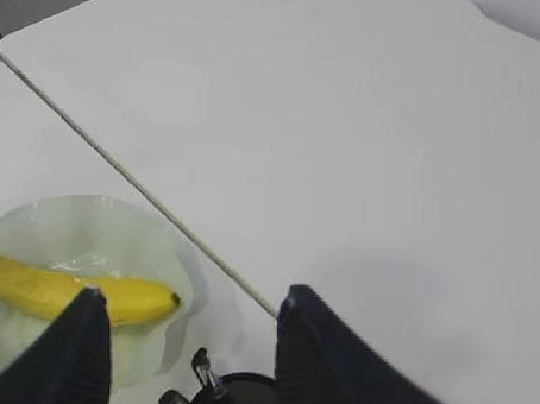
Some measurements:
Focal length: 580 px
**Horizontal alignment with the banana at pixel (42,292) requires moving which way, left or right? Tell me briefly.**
My answer: left.

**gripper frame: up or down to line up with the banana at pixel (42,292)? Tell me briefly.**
It's down.

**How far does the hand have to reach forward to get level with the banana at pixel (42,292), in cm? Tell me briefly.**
Around 34.0 cm forward.

